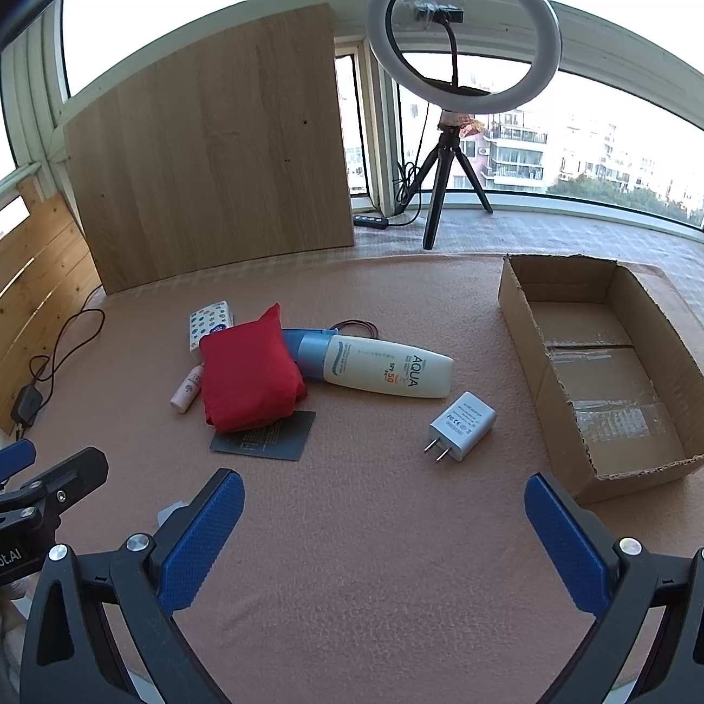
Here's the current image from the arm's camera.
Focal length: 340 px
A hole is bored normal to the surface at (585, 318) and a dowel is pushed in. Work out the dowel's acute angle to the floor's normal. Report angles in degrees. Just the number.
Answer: 1
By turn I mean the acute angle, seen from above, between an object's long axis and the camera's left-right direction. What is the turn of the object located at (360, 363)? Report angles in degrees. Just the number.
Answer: 17
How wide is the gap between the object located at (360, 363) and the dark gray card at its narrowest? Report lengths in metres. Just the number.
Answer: 0.030
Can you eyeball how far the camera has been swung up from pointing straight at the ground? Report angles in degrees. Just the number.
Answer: 44
